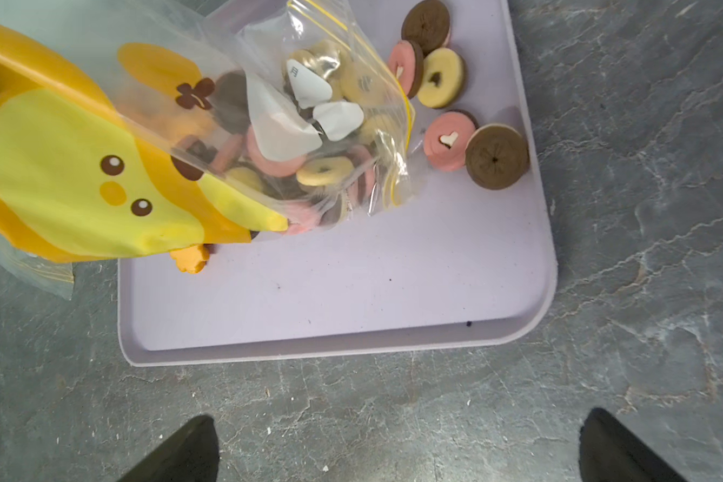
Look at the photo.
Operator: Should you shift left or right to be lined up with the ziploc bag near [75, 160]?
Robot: left
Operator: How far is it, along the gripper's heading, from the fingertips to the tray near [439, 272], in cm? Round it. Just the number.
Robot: 12
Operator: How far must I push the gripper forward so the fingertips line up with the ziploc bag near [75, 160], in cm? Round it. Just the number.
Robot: 8
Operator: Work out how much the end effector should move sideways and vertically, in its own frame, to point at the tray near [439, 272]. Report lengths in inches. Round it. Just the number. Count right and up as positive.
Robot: +1, -1
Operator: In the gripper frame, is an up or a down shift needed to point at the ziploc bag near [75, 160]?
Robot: up
